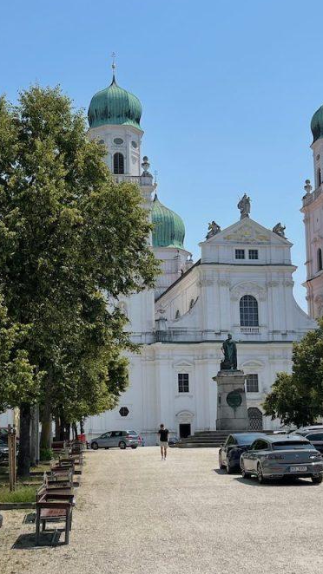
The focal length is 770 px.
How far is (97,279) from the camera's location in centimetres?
2479

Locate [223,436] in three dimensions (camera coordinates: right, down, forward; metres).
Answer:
(4.19, 10.11, 51.98)

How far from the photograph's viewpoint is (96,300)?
24.4 meters

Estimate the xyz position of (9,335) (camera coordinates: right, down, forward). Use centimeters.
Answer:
(-364, 116, 1841)

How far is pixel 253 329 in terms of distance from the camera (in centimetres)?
7082

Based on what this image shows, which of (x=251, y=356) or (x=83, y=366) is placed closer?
(x=83, y=366)

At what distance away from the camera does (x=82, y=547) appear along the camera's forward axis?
11.1 m

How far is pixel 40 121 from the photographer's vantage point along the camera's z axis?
24.5m

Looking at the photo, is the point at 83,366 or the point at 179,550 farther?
the point at 83,366

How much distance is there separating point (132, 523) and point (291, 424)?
49894 millimetres

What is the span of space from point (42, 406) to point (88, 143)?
13.4m

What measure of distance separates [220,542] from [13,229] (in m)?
12.3

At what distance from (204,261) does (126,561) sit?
6149 cm

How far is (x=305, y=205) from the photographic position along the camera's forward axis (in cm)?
8062

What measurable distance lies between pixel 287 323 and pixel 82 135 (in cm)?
4898

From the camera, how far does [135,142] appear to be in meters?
75.5

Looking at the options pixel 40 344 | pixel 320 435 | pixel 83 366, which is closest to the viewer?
pixel 40 344

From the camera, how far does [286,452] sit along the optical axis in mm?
20788

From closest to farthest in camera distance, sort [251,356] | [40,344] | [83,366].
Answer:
[40,344]
[83,366]
[251,356]

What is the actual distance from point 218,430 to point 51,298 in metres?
31.8

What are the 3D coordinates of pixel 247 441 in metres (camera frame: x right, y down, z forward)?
(2.99, 5.36, 26.63)

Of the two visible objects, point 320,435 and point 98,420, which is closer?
point 320,435

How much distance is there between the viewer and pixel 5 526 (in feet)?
44.4
